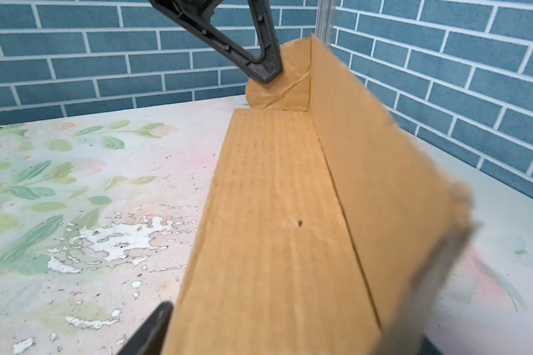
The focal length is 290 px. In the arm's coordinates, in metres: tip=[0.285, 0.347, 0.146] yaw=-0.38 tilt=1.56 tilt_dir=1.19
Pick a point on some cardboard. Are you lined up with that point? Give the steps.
Cardboard: at (288, 225)
Spot straight below the gripper: (268, 314)
Gap right in the image: about 0.005 m
Gap up in the image: about 0.015 m
Image right, in the arm's axes = (cos(yaw), sin(yaw)) = (cos(-0.38), sin(-0.38)) = (0.929, -0.371)
Image up, in the arm's axes = (-sin(yaw), cos(yaw)) = (0.371, 0.929)
Move = gap right * image right + gap up * image up = 0.005 * (0.929, -0.371) + 0.015 * (0.371, 0.929) = (0.010, 0.012) m
Goal = tip + move = (0.285, 0.347) + (0.010, 0.012) = (0.295, 0.359) m
Length of the move = sqrt(0.010^2 + 0.012^2) = 0.016 m
Lined up (within 0.02 m)? 0.016 < 0.02, so yes
